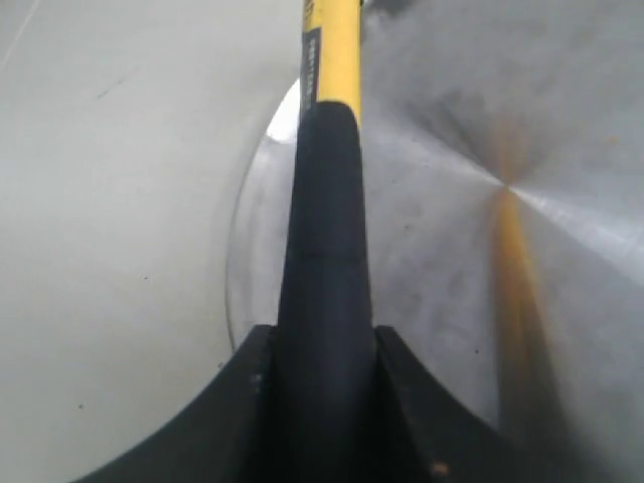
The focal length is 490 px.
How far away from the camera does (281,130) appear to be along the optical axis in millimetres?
265

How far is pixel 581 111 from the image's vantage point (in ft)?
0.593

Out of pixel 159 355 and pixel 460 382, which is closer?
pixel 460 382

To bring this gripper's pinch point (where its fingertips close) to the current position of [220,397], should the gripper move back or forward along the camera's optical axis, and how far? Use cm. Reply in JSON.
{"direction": "back", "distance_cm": 3.7}

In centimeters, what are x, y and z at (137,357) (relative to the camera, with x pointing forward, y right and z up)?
(28.1, -10.3, -7.6)

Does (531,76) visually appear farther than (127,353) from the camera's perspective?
No

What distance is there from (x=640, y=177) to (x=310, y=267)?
121mm

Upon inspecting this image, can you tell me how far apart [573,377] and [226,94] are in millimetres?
256

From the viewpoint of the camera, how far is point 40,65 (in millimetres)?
558

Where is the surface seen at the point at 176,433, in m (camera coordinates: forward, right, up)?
(0.072, -0.021, -0.030)

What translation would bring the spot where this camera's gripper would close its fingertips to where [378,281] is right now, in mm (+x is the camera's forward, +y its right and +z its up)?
(86, 25, 8)

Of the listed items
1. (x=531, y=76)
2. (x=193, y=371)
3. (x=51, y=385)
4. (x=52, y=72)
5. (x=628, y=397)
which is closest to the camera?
(x=628, y=397)

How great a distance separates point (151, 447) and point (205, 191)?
24.1cm

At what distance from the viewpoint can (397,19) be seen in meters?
0.252

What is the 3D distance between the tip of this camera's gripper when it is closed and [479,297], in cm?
8.4

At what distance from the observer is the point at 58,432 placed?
11.74 inches

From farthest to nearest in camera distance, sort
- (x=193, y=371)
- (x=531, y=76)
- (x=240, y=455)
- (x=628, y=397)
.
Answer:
(x=193, y=371) > (x=531, y=76) > (x=628, y=397) > (x=240, y=455)

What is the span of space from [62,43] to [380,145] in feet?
1.529

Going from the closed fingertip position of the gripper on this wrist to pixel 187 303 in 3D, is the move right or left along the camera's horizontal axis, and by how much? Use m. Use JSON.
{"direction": "left", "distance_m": 0.073}

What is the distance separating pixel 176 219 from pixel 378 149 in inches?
5.61

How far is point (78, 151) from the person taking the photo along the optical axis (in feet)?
1.386

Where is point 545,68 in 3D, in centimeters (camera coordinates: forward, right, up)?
(19.6, 8.8, 6.0)

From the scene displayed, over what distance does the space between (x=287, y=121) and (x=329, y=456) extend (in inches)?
8.11

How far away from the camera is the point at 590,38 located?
188mm

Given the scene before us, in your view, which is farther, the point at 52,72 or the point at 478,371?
the point at 52,72

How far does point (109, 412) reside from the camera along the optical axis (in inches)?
10.95

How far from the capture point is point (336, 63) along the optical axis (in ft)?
0.460
